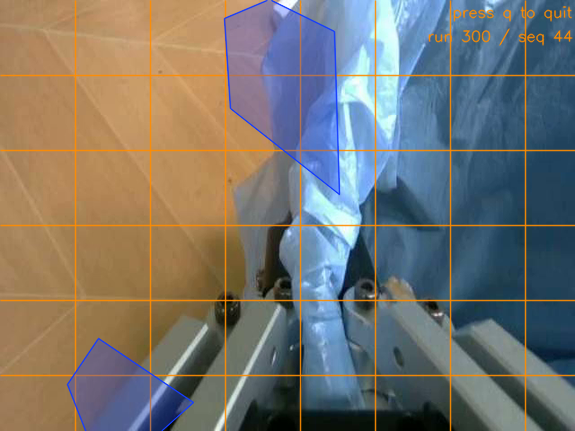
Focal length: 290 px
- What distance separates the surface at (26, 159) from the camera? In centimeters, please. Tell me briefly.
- I'd say 45.1 cm.
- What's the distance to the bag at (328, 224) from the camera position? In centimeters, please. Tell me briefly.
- Roughly 9.7 cm from the viewpoint.
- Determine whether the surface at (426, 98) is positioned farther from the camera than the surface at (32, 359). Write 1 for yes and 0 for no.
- 0
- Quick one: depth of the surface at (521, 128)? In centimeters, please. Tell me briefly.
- The camera is 17.0 cm from the surface at (521, 128).
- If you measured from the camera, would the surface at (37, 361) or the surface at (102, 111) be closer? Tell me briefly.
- The surface at (37, 361) is the nearer one.
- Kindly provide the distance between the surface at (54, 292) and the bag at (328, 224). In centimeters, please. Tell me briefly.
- I get 43.7 cm.
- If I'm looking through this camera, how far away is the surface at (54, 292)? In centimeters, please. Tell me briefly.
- The surface at (54, 292) sits about 38.1 cm away.
